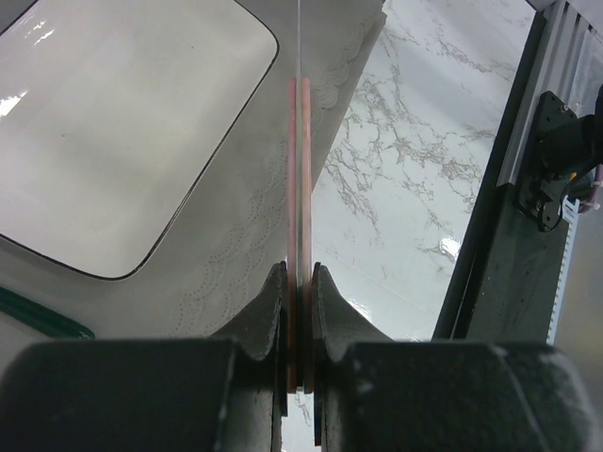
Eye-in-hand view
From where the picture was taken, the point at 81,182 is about 260 mm away.
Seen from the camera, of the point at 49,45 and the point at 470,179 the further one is the point at 470,179.
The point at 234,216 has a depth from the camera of 306 mm.
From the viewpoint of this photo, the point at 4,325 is 233 mm away.
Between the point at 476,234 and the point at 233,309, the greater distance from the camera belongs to the point at 476,234.
